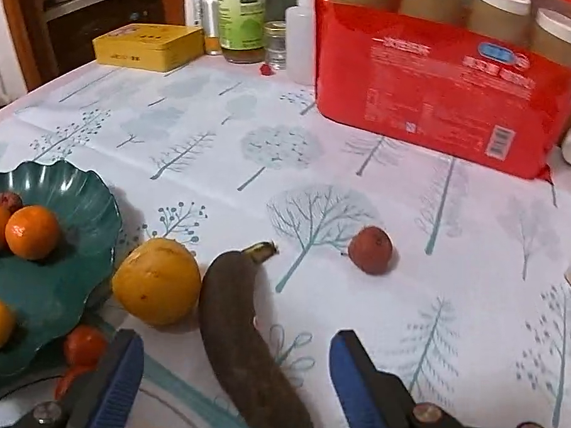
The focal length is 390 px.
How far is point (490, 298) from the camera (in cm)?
24.2
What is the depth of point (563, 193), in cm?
32.1
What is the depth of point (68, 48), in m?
1.237
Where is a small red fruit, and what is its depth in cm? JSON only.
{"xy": [85, 344], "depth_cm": 21.4}
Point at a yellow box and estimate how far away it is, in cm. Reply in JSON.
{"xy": [141, 46], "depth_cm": 54.2}
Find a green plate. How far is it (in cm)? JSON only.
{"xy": [47, 293], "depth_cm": 26.2}
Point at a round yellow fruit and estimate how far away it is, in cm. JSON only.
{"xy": [156, 285], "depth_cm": 21.6}
